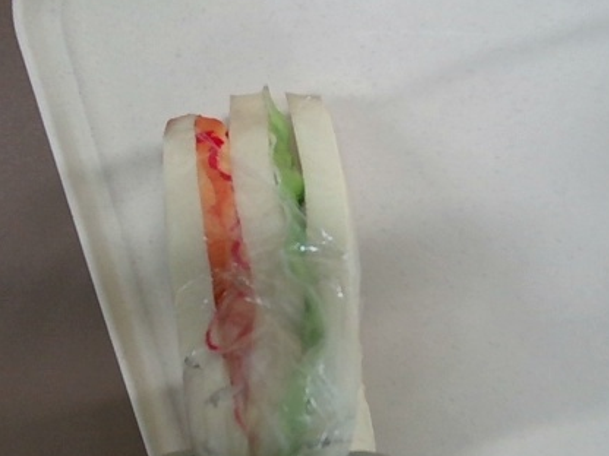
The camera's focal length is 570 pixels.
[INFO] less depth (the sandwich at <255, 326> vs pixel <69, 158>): The sandwich at <255, 326>.
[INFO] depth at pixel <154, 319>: 21.4 centimetres.
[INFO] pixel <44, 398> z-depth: 23.1 centimetres.
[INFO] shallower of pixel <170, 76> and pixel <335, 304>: Pixel <335, 304>.
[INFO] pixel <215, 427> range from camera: 11.7 centimetres.
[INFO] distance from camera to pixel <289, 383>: 11.8 centimetres.
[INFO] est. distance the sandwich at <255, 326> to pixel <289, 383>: 1.5 centimetres.
